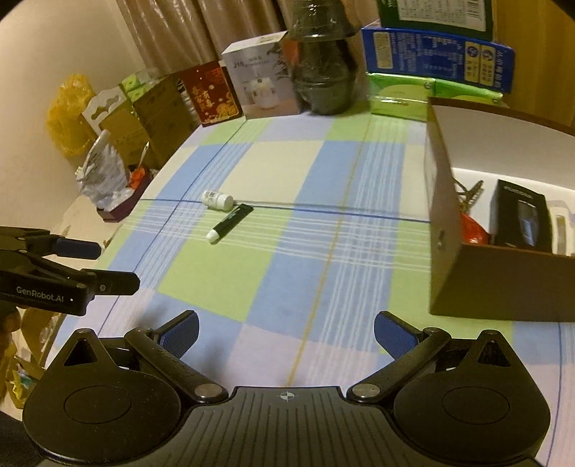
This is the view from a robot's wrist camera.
- Which of the point at <446, 111> or the point at <157, 160> is the shorter distance from the camera? Reply in plain English.
- The point at <446, 111> sits closer.
- Say the depth of the point at <138, 236>. Reply in plain English.
- That's 42.6 cm.
- Let me know the depth of the point at <149, 37>. Reply in plain English.
- 124.8 cm, roughly.
- What's the depth of the point at <212, 149> in this frame? Reply in plain English.
- Around 53.4 cm.
- Estimate the distance that separates the point at <157, 160> and the point at <446, 111>. Reply in plain English.
- 121.6 cm
- Judging from the image, how far is the point at <212, 149> from the point at <149, 37>? Reply in plain English.
- About 163.9 cm.
